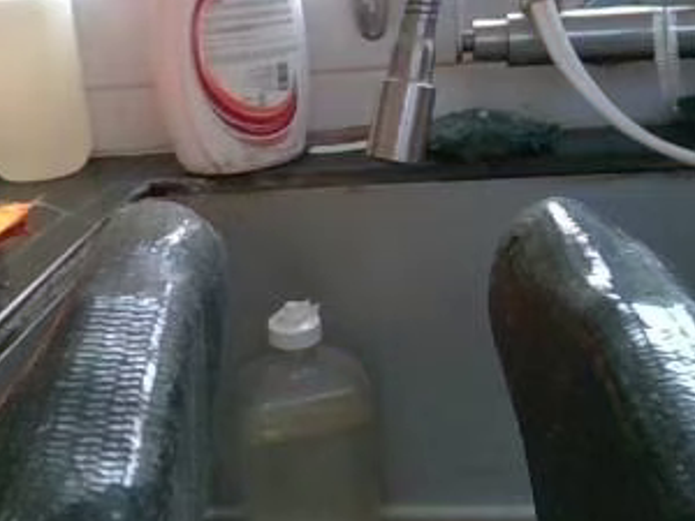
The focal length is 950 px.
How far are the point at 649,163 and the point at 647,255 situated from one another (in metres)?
0.45

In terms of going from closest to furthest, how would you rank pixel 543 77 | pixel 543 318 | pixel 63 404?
pixel 63 404
pixel 543 318
pixel 543 77

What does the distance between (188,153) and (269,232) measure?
0.07 m

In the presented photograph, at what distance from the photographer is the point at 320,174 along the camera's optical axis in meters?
0.53

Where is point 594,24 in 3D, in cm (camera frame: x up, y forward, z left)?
(12.8, 50.0, -13.2)

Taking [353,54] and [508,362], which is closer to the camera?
[508,362]

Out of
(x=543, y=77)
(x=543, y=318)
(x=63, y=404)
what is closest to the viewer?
(x=63, y=404)

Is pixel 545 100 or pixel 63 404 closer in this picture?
pixel 63 404

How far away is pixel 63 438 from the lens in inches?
2.39

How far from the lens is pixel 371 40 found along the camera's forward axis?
0.57 meters

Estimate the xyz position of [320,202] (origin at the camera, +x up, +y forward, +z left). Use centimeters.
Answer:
(3.3, 52.7, 1.6)

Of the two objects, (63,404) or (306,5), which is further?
(306,5)

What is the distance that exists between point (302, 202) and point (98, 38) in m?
0.18

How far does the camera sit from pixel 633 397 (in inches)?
2.69

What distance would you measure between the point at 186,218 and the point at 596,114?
469 mm

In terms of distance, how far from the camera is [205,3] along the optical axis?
1.658ft

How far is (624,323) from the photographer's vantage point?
2.92 inches

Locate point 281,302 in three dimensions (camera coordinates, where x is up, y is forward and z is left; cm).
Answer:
(-2.4, 54.6, 4.0)

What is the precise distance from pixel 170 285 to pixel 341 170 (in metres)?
0.46

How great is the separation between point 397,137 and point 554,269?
0.926 ft

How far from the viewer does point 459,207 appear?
20.56 inches

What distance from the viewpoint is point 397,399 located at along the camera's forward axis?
0.56 m

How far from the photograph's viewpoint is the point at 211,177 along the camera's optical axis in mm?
545
